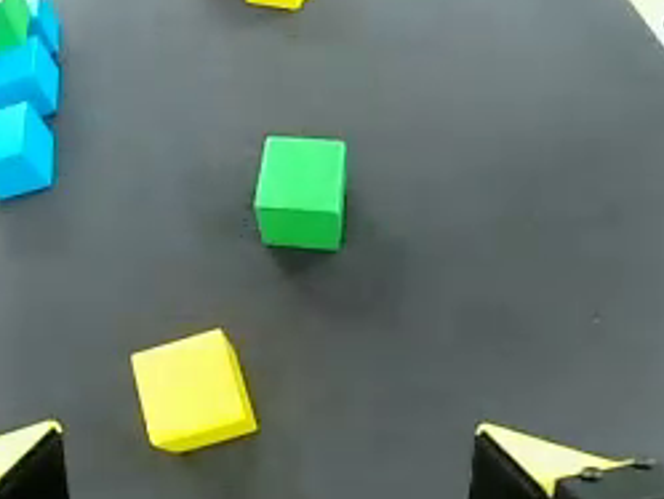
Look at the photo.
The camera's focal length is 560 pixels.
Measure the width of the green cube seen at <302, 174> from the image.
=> 2.9 cm
